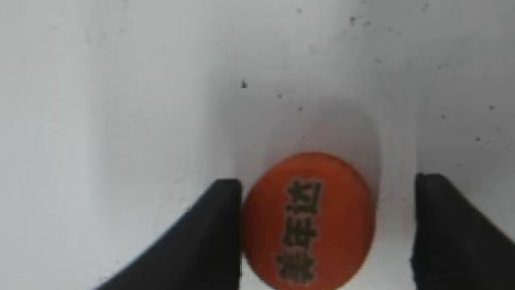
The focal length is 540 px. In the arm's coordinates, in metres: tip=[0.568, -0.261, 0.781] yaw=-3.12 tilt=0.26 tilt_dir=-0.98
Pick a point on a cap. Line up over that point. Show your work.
Cap: pixel (308, 222)
Going straight down, the gripper lands at: (329, 217)
Error right in the picture ≈ -0.003 m
Error up in the picture ≈ 0.004 m
Picture right, in the arm's axes = (cos(yaw), sin(yaw)) = (cos(-3.12), sin(-3.12)) = (-1.000, -0.022)
Picture up, in the arm's axes = (-sin(yaw), cos(yaw)) = (0.022, -1.000)
Move = error right × picture right + error up × picture up = -0.003 × (-1.000, -0.022) + 0.004 × (0.022, -1.000) = (0.003, -0.004) m
Target = tip + move = (0.568, -0.261) + (0.003, -0.004) = (0.571, -0.265) m
Length of the move = √(0.003² + (-0.004)²) = 0.005 m
Already lined up (within 0.02 m)? 0.005 < 0.02, so yes
